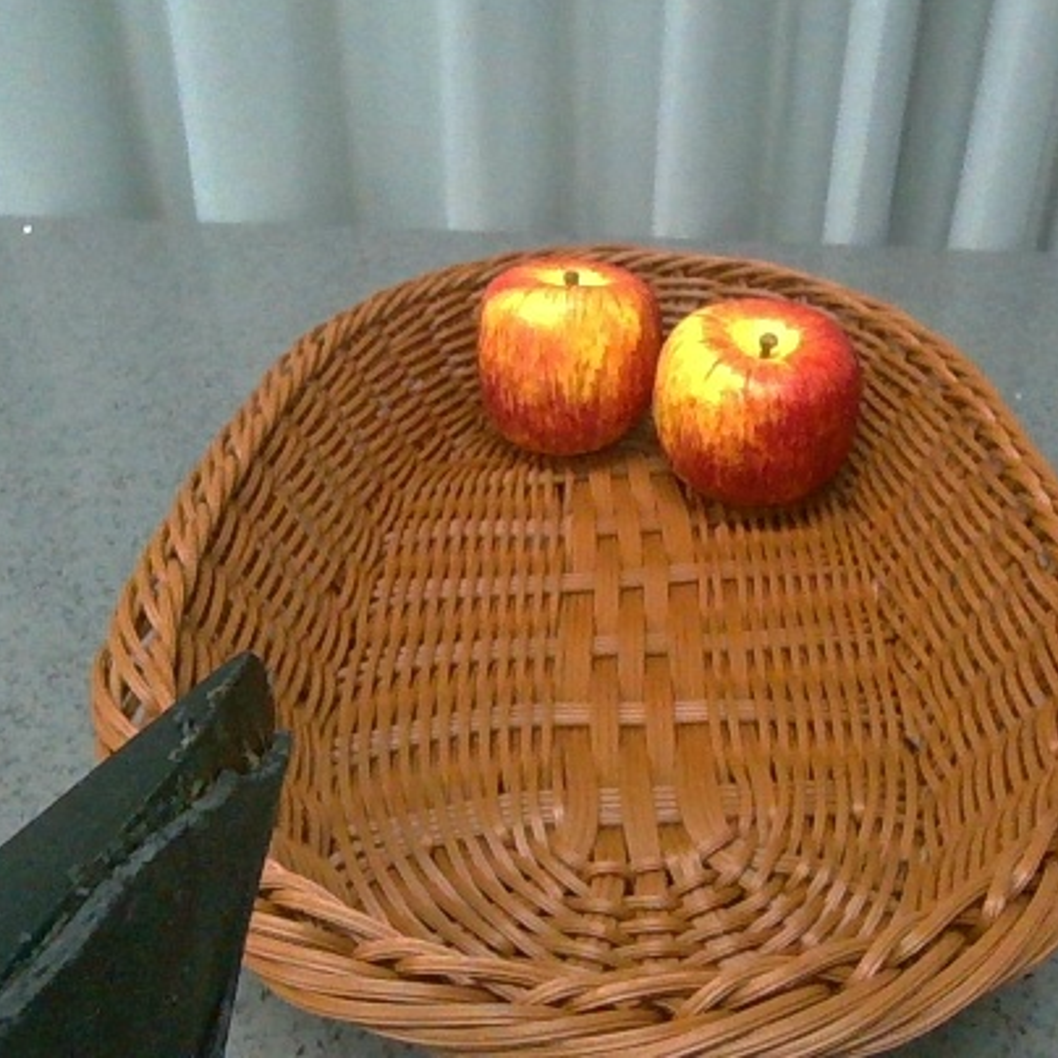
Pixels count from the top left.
Question: How wide does the apple at (758, 375) measure in inches?
Answer: 2.6 inches.

Question: Please tell me the depth of the apple at (758, 375) as seen from the camera. Use inches.
Answer: 13.1 inches.

